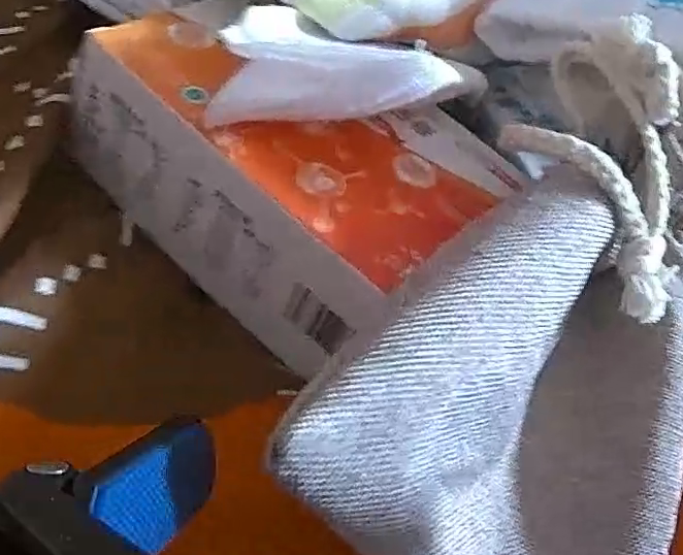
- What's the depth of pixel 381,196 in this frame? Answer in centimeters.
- 19.2 cm.
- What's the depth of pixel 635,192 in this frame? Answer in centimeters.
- 17.8 cm.
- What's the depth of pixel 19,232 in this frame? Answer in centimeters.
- 18.9 cm.
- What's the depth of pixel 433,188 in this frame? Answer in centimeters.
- 20.0 cm.
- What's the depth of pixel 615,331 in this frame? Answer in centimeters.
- 17.4 cm.
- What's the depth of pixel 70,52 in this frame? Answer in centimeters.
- 24.6 cm.
